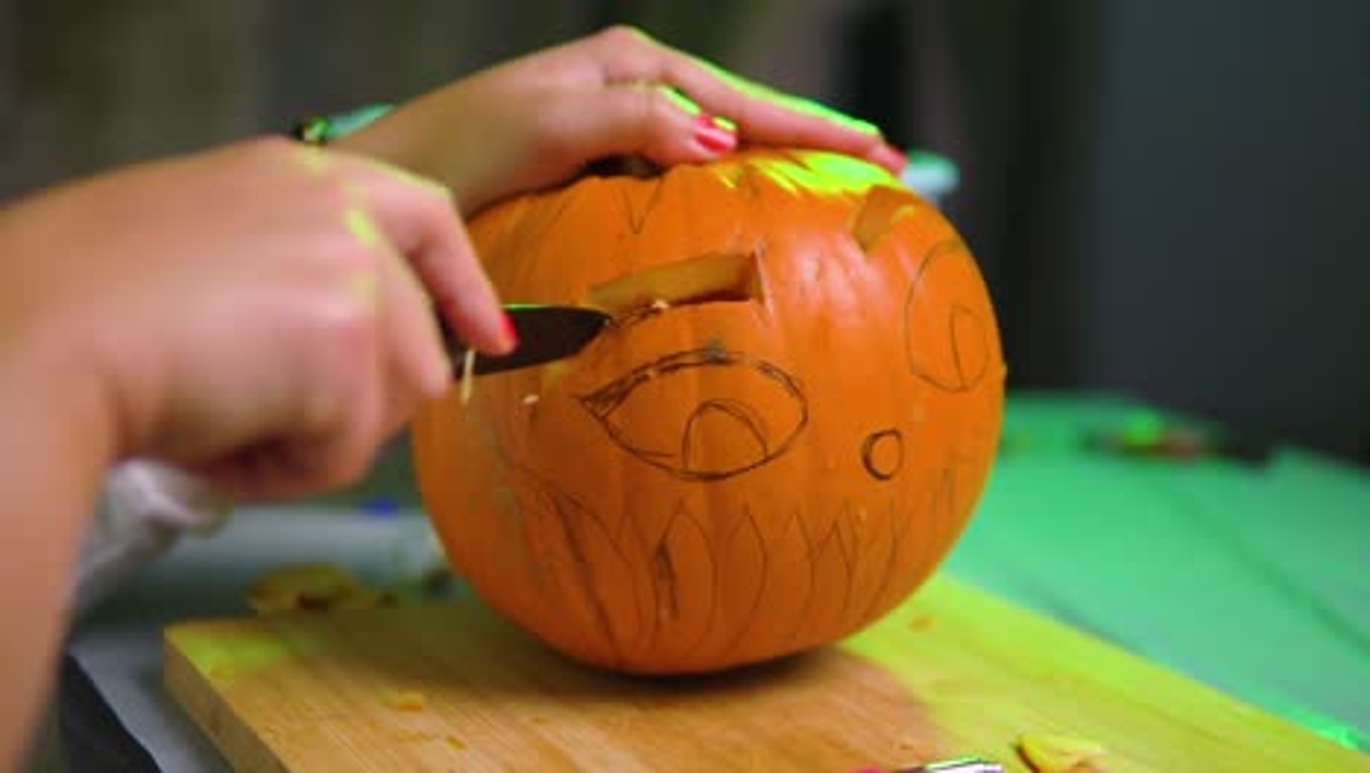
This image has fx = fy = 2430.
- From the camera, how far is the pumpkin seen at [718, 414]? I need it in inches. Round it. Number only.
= 33
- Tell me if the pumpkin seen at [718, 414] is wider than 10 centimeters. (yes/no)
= yes
